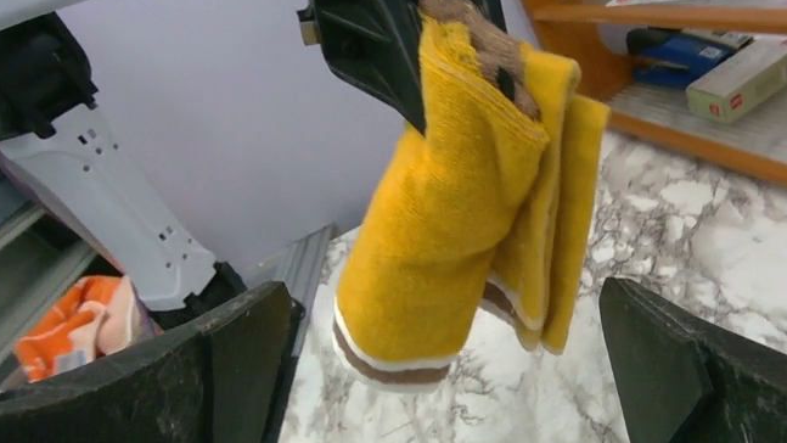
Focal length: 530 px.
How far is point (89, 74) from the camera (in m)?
0.439
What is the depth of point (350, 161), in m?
0.790
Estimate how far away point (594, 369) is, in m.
0.399
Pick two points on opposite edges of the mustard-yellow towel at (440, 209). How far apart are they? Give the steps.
Real span ≈ 4.7 cm
Edges: (377, 190), (508, 231)
Span in pixels = sqrt((508 - 377)^2 + (231 - 190)^2) = 137 px
